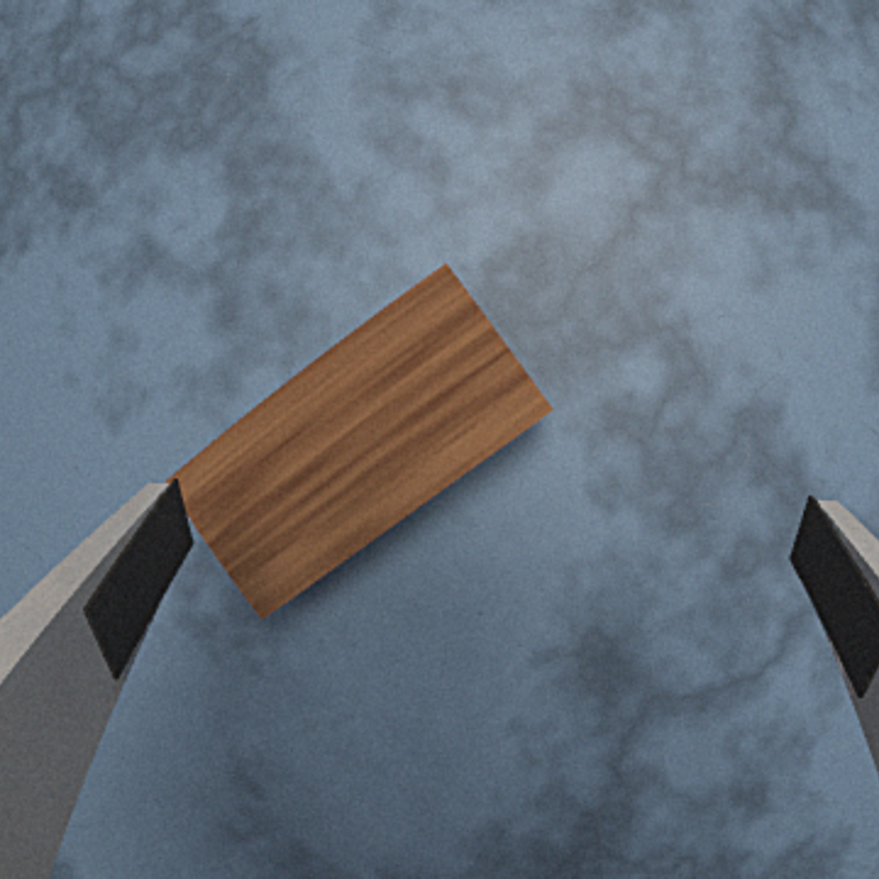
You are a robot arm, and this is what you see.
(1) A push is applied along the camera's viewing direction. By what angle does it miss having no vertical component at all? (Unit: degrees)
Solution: ~85 degrees
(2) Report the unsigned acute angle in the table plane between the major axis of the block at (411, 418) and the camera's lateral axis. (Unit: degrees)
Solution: ~36 degrees
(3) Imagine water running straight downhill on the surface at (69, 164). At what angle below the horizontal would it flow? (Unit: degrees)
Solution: ~0 degrees
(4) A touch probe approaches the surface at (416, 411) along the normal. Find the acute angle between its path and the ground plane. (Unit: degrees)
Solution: ~90 degrees
